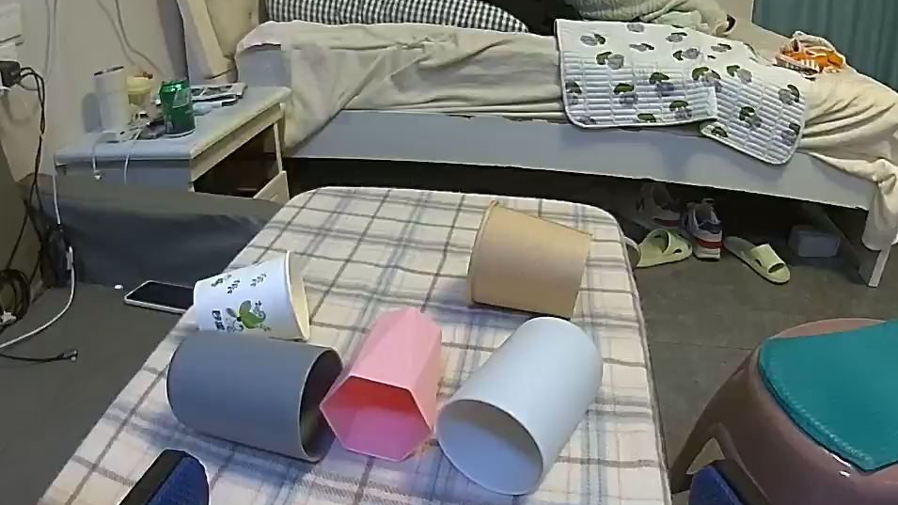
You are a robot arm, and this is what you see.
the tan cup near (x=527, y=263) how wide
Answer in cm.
From the image, the width of the tan cup near (x=527, y=263) is estimated at 8.7 centimetres.

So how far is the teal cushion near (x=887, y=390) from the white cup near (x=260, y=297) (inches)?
The direct distance between the teal cushion near (x=887, y=390) and the white cup near (x=260, y=297) works out to 23.1 inches.

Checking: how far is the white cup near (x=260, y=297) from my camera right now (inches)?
Relative to the camera, the white cup near (x=260, y=297) sits at a depth of 16.4 inches.

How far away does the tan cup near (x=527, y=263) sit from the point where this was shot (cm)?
The z-distance from the camera to the tan cup near (x=527, y=263) is 45.1 centimetres.

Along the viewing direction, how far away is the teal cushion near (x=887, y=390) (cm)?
The distance between the lens and the teal cushion near (x=887, y=390) is 45.5 centimetres.

